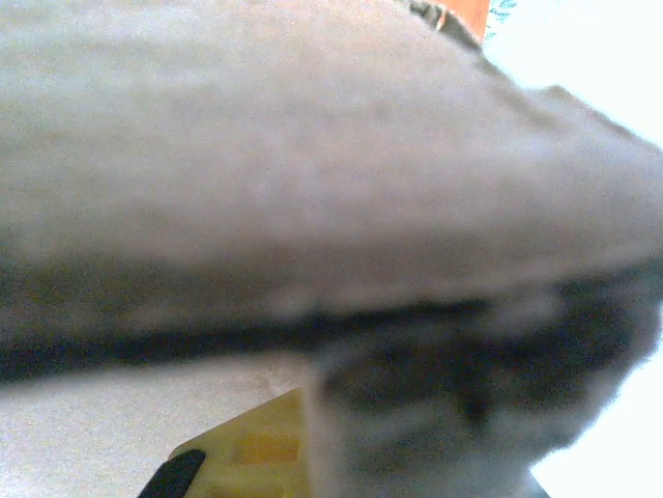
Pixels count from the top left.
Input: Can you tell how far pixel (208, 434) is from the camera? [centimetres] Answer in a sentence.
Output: Pixel (208, 434) lies at roughly 6.9 centimetres from the camera.
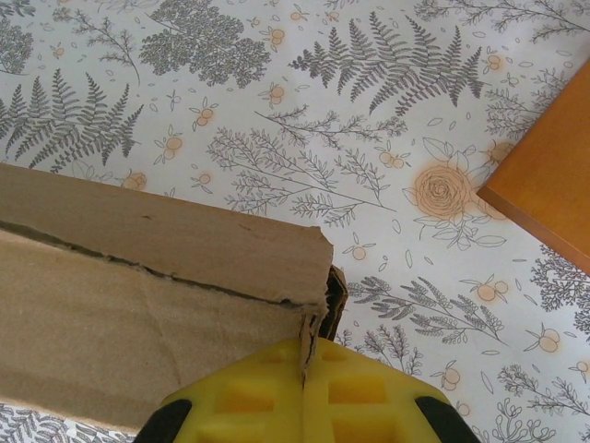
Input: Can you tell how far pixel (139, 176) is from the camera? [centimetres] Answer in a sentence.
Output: Pixel (139, 176) lies at roughly 28.9 centimetres from the camera.
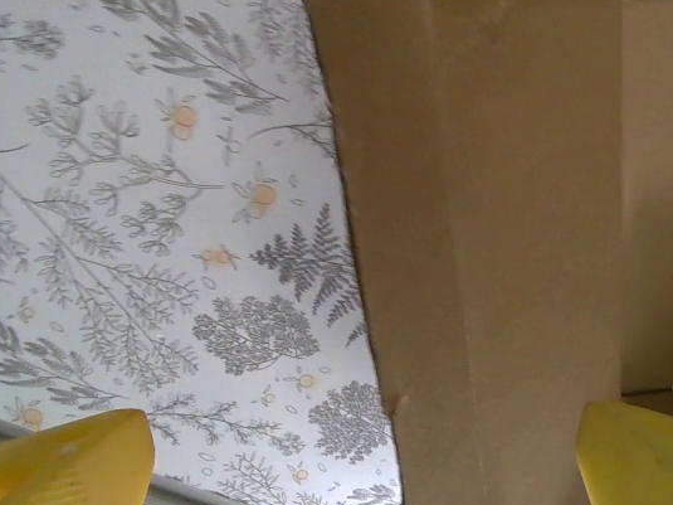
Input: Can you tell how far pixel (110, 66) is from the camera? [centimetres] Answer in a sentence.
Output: Pixel (110, 66) lies at roughly 25.1 centimetres from the camera.
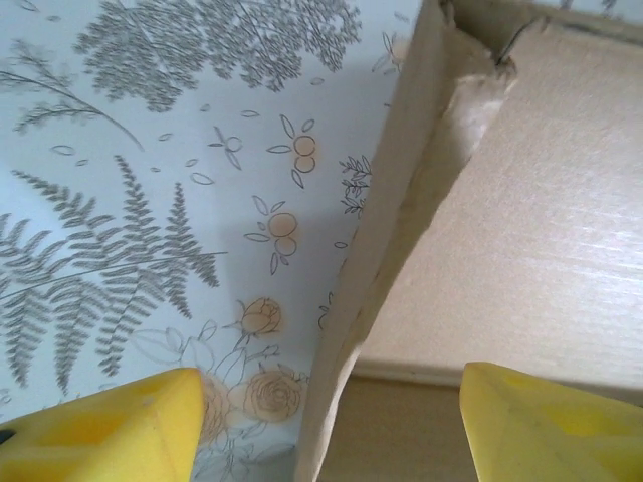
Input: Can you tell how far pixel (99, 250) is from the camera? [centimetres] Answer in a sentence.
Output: Pixel (99, 250) lies at roughly 17.4 centimetres from the camera.
